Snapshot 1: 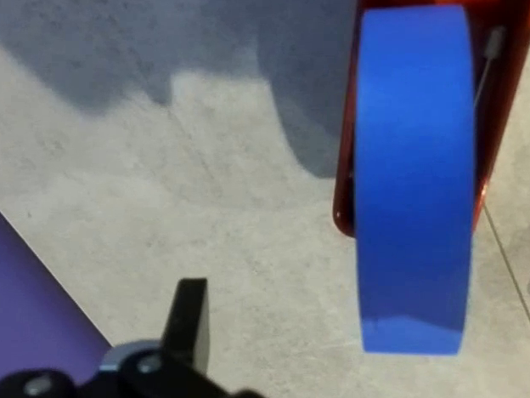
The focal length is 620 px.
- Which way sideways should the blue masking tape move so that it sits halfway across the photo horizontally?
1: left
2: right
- 1: left
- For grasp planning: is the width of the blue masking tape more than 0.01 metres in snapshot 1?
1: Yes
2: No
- 1: Yes
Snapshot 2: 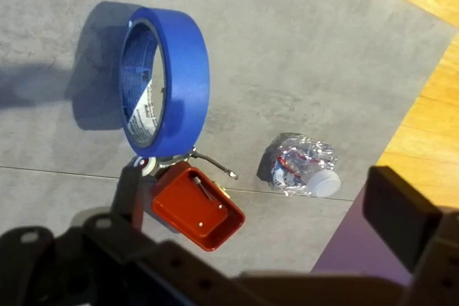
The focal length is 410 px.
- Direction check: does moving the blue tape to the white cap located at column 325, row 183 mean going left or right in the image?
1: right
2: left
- 1: right
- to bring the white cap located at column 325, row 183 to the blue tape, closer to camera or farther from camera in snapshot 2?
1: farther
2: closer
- 2: closer
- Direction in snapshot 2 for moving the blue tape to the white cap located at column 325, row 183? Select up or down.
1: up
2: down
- 2: down
